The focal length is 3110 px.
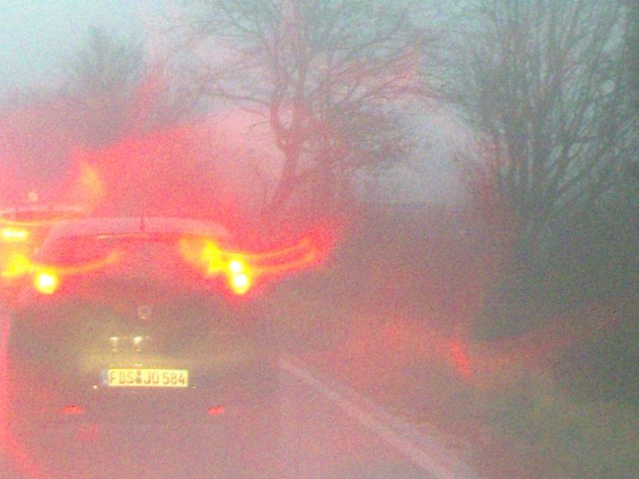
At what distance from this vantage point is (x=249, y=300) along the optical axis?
17.8 meters

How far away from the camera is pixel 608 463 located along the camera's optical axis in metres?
17.7

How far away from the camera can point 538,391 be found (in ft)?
78.7

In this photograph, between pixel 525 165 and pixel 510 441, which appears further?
pixel 525 165

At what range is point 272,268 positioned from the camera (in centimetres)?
1789

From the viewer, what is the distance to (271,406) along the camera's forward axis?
1776cm

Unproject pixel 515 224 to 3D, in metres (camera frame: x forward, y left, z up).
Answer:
(48.51, -3.03, 0.23)

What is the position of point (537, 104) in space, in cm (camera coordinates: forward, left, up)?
(4837, -335, 207)

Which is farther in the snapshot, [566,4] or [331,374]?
[566,4]

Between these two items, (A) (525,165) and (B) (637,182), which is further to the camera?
(A) (525,165)

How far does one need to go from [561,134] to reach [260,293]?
103ft

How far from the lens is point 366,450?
58.3 ft

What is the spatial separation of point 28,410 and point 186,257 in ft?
4.20

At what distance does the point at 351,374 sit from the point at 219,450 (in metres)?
0.90

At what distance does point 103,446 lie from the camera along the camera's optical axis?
58.1ft

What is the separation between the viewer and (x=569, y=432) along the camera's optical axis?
20570 millimetres

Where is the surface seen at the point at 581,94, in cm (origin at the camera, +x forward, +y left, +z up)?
(4900, -407, 225)

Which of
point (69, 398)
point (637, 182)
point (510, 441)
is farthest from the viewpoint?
point (637, 182)

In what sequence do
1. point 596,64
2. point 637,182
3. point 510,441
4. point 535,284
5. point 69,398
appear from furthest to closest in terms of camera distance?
point 596,64
point 535,284
point 637,182
point 510,441
point 69,398

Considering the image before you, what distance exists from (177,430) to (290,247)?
1.23 metres

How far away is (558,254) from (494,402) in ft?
64.2

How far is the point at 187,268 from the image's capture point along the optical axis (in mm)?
17846

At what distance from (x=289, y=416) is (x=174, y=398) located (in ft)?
2.15
